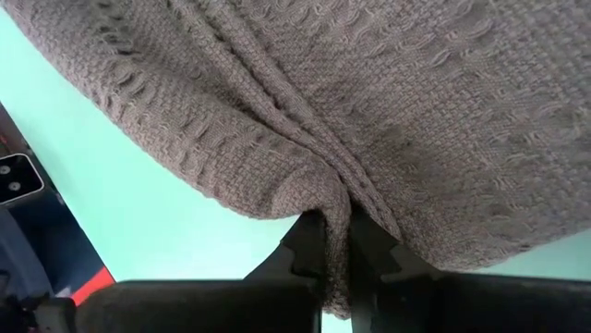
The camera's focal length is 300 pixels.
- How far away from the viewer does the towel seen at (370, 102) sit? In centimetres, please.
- about 10.8 centimetres
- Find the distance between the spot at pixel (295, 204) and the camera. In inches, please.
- about 3.8 inches
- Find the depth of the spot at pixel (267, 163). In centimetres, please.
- about 10.6 centimetres
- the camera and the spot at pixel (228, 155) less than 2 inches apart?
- no
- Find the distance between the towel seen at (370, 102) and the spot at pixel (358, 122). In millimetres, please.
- about 9 millimetres
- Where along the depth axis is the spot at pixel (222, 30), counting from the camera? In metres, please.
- about 0.123 metres
